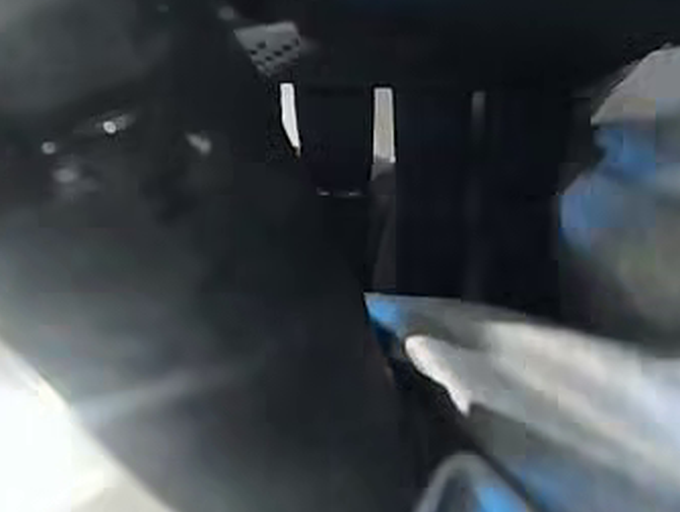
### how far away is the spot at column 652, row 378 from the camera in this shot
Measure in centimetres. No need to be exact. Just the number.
6

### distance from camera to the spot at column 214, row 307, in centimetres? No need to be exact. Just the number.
6

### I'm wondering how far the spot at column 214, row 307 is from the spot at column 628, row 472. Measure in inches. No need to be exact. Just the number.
2

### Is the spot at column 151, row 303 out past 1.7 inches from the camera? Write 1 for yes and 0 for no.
1

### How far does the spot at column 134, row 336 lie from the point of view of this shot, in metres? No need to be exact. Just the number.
0.07

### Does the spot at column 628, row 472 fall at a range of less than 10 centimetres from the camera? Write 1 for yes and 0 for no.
1

